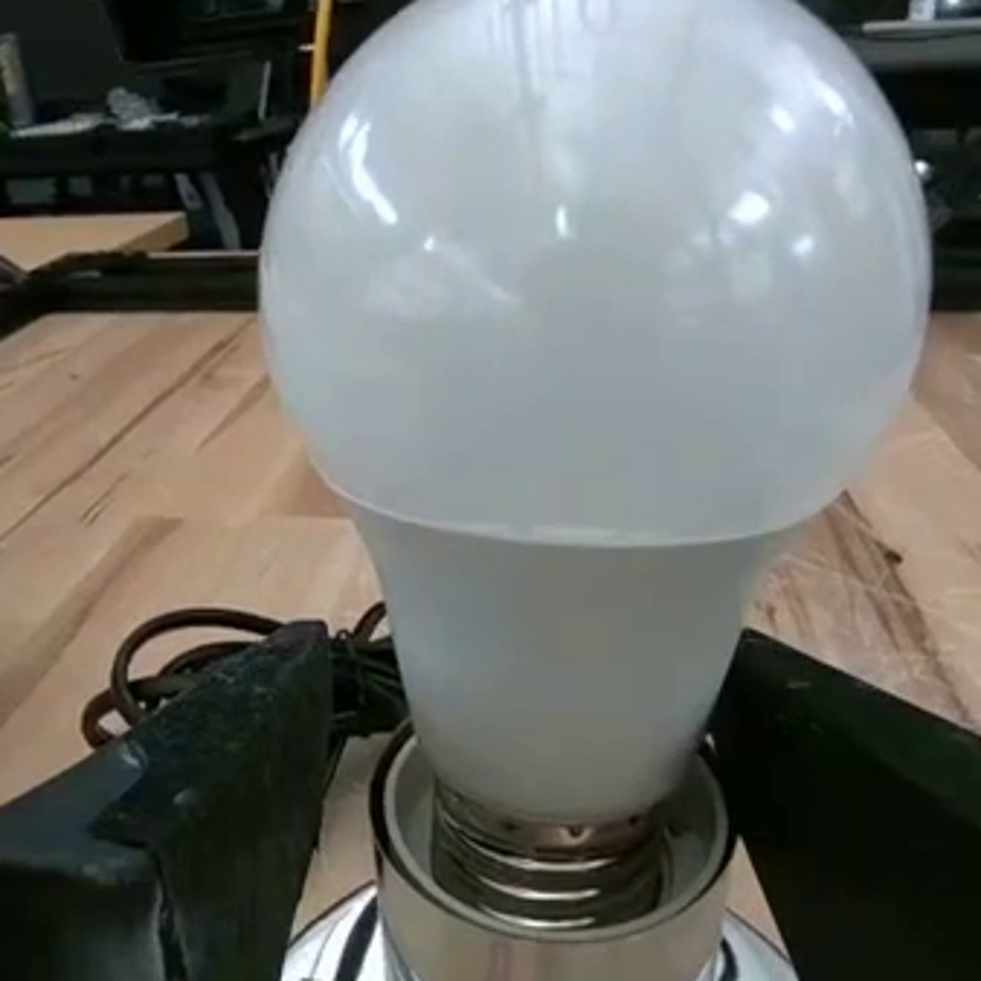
To reach the metal socket at 538,965, which vertical direction in the picture must the pale lightbulb at 596,288 travel? Down
Measured from the camera, is the metal socket at 538,965 closer or farther than the pale lightbulb at 596,288? Farther
